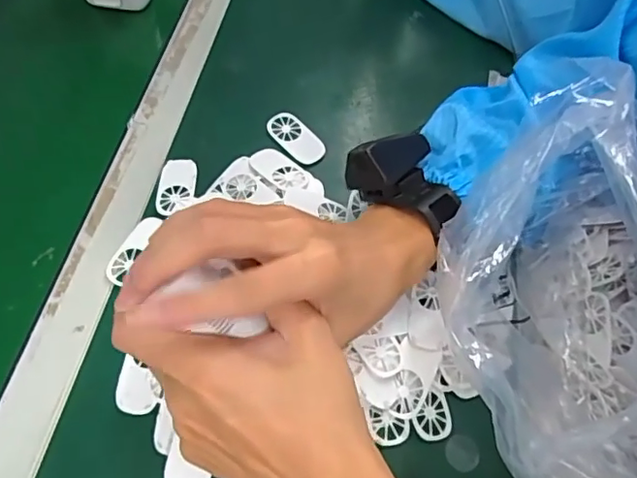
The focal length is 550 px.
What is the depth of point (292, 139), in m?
0.47
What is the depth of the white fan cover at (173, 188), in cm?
44.2
